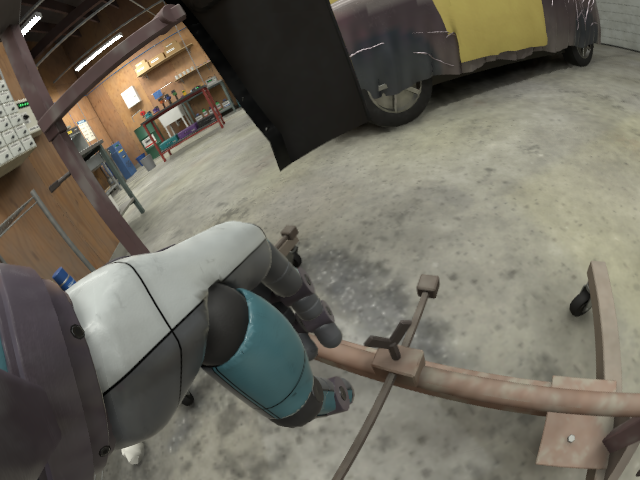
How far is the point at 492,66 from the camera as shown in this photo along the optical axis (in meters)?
1.634

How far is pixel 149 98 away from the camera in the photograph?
5674 mm

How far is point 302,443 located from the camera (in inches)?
21.06

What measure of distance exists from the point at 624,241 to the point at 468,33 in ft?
4.903

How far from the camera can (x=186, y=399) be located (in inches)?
26.29

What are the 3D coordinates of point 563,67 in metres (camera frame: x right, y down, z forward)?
(2.394, -1.696, 1.783)

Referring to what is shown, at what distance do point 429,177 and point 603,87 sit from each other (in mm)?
1955

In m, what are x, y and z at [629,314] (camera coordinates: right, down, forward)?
(0.746, 0.180, 0.397)

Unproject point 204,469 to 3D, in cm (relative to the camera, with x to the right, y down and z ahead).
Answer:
(-28.9, 57.5, 53.0)

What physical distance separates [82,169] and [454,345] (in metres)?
0.879

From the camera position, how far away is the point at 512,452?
14.02 inches

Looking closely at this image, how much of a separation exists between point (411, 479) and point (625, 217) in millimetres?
988

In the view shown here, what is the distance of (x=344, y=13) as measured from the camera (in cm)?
120.3

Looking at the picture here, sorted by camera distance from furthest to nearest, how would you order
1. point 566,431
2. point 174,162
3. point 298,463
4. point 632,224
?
1. point 174,162
2. point 632,224
3. point 298,463
4. point 566,431

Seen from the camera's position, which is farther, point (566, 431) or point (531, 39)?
point (531, 39)

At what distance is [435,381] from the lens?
264 millimetres

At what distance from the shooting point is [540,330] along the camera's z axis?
51.1 cm

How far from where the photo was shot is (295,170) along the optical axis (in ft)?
5.626

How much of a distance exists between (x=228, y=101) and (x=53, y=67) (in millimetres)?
4557

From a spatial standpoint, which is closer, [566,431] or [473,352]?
[566,431]

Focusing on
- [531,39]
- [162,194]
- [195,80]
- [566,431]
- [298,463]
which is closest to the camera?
[566,431]

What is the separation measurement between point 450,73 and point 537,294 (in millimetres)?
1518

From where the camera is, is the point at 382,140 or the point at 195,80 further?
the point at 195,80
